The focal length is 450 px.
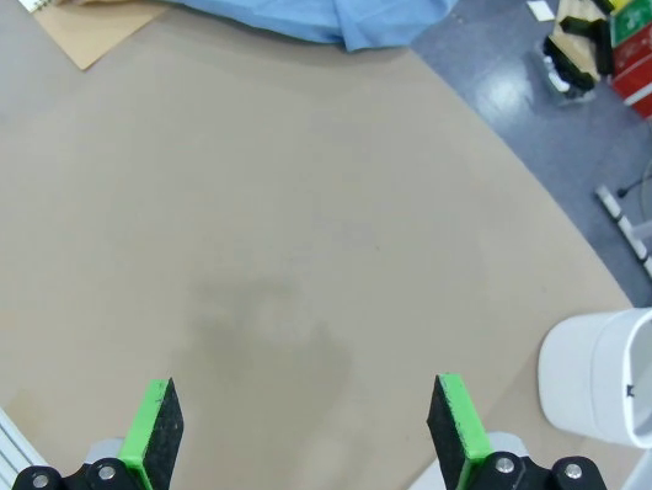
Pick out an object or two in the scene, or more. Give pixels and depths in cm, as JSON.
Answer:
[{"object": "white cylindrical bin", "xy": [608, 374], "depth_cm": 33.1}]

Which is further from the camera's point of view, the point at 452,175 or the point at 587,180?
the point at 587,180

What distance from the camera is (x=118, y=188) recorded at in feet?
1.322

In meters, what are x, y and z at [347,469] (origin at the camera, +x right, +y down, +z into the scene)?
(0.022, 0.215, 0.392)

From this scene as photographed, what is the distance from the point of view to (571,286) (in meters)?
0.473

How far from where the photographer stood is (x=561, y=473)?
81 millimetres

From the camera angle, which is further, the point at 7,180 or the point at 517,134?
the point at 517,134

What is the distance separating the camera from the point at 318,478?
0.386 metres

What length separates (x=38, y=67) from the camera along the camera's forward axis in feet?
1.341

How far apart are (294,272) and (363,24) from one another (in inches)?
10.31

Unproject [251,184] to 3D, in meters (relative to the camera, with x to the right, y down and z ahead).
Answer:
(-0.072, -0.059, 0.427)

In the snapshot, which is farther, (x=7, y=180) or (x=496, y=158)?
(x=496, y=158)

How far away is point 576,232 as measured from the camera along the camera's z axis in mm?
488

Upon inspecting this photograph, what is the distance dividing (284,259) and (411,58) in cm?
27.9

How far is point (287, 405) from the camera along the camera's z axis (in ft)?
1.296

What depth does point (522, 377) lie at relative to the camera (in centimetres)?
44.1

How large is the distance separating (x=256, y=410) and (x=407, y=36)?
420mm

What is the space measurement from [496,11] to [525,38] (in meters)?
0.173
